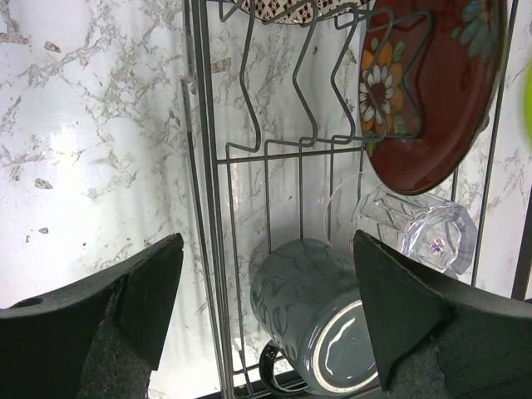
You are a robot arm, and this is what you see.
Prompt: Distance from the end of the fingers to the mug at column 324, row 324, please. I need it in cm. Round it.
Response: about 8 cm

